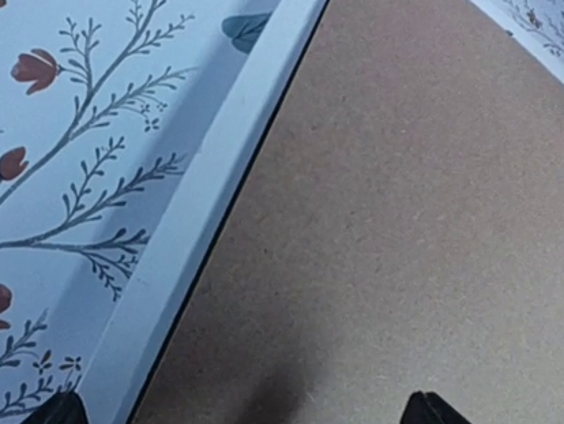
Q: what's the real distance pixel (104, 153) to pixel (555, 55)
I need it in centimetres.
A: They're about 25.7 cm apart.
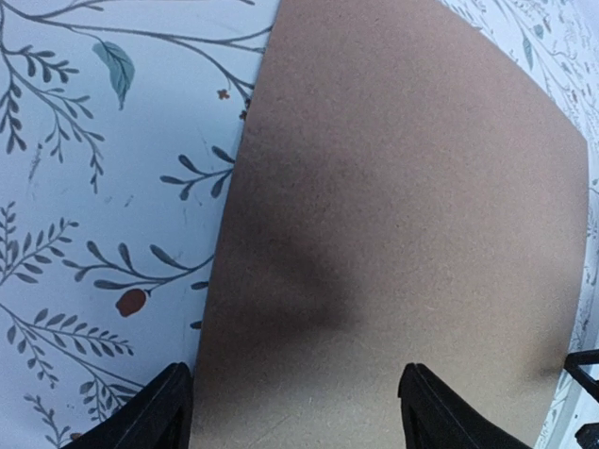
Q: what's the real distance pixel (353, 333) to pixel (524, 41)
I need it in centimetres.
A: They're about 24.9 cm apart.
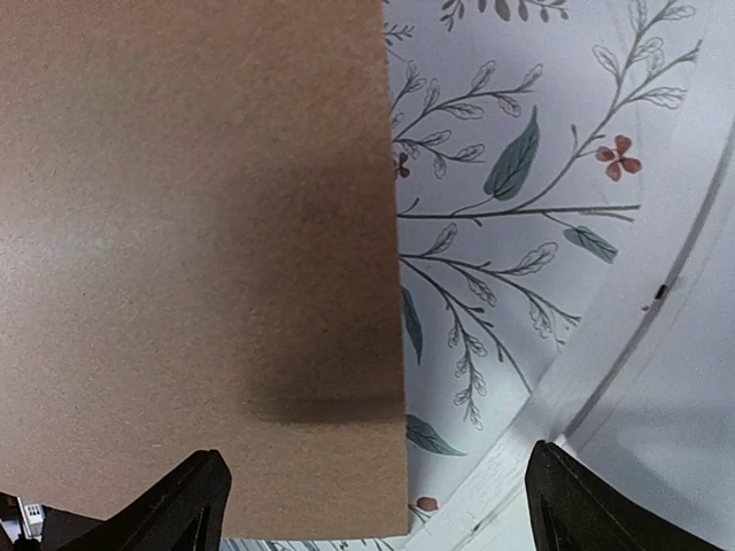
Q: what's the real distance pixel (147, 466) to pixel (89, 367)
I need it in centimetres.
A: They're about 4.5 cm apart.
